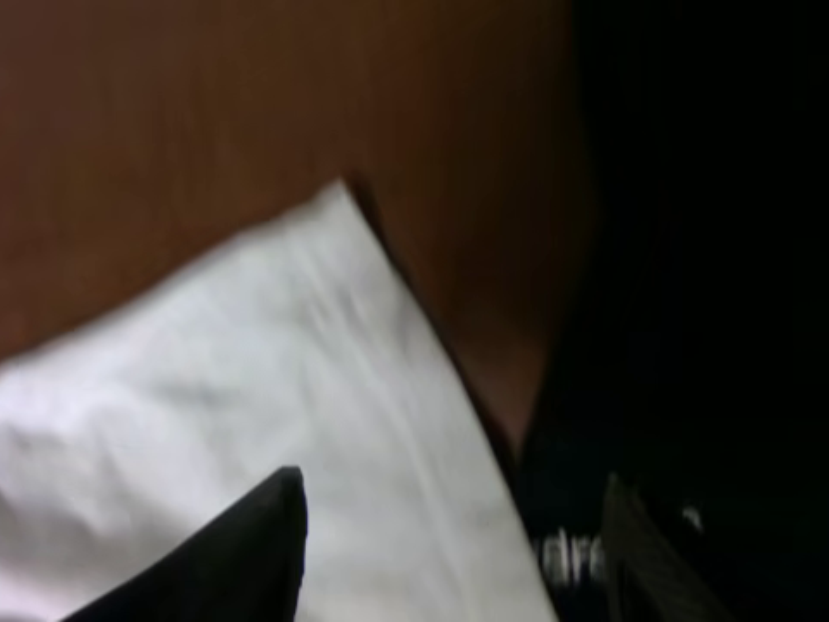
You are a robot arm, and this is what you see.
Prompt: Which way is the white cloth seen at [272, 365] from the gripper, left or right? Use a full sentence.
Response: Aligning the TCP with the white cloth seen at [272, 365] requires a shift to the left.

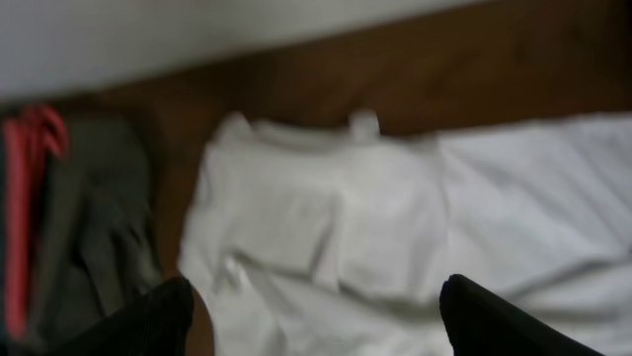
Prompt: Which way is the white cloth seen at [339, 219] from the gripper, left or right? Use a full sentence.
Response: Aligning the TCP with the white cloth seen at [339, 219] requires a shift to the right.

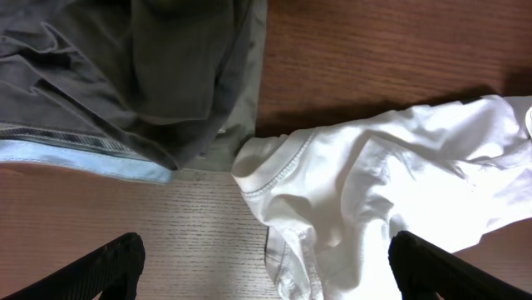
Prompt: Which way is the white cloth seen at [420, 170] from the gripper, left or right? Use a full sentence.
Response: Aligning the TCP with the white cloth seen at [420, 170] requires a shift to the right.

